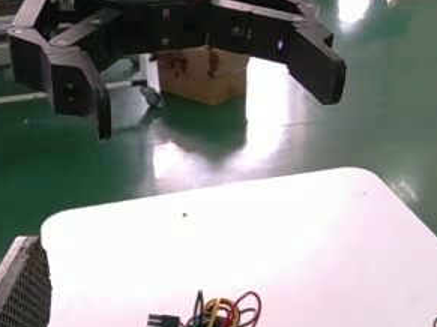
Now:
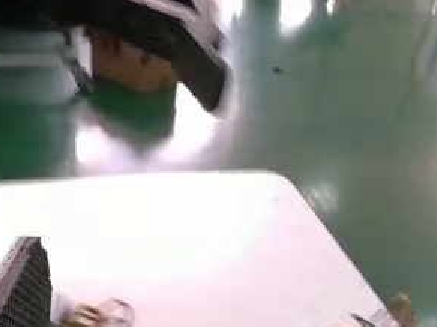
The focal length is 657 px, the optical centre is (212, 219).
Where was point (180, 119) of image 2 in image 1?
[251, 127]
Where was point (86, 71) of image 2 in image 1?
[156, 91]
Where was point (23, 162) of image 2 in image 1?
[104, 185]
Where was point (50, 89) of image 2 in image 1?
[125, 112]
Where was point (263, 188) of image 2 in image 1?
[349, 184]
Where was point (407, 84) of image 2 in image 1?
out of view
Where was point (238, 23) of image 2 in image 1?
hidden
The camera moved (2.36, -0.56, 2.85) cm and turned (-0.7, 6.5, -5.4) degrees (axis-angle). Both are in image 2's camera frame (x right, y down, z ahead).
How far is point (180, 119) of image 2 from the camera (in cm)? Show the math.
Same point in image 1: (251, 127)
Lens distortion: small
Corrected for the turn = (251, 127) rotated by (0.7, -6.5, 5.4) degrees = (185, 119)
Disparity in x = 185 - 180 = 5 px, too small to triangulate
Depth ≈ 267.2 cm
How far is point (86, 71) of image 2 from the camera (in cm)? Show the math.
Same point in image 1: (156, 91)
Lens distortion: small
Corrected for the turn = (156, 91) rotated by (0.7, -6.5, 5.4) degrees = (93, 72)
Disparity in x = 93 - 86 = 7 px, too small to triangulate
Depth ≈ 281.5 cm
